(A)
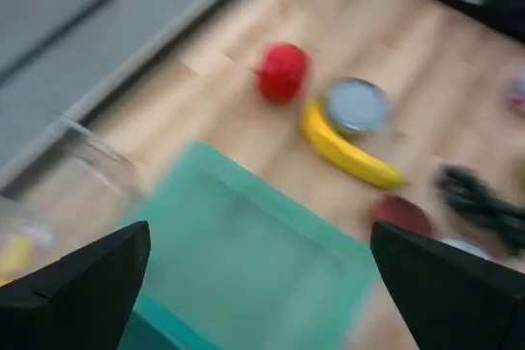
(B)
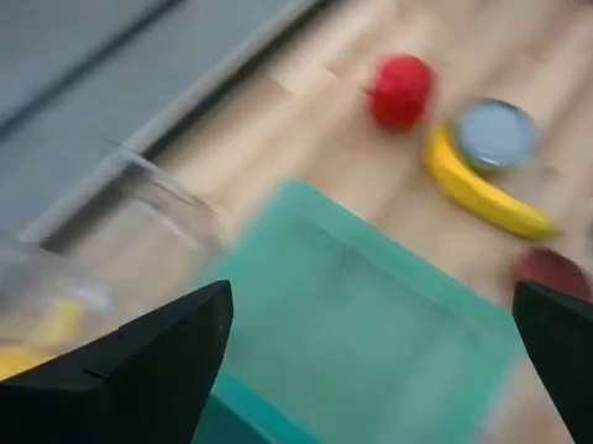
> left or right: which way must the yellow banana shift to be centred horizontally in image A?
left
